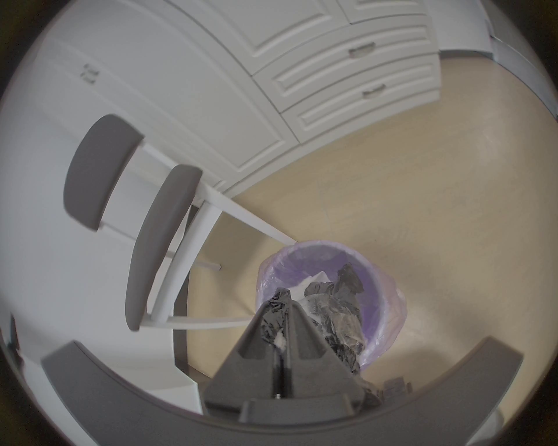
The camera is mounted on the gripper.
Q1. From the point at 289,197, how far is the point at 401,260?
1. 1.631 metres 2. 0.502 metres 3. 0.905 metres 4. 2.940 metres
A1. 2

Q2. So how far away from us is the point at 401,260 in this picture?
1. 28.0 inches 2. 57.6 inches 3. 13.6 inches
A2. 3

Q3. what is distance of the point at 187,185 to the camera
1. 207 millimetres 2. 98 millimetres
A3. 1

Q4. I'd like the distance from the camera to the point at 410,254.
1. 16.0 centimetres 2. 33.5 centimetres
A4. 2

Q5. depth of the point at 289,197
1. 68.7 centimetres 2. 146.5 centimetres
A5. 1

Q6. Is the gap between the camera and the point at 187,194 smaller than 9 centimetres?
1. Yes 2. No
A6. 2

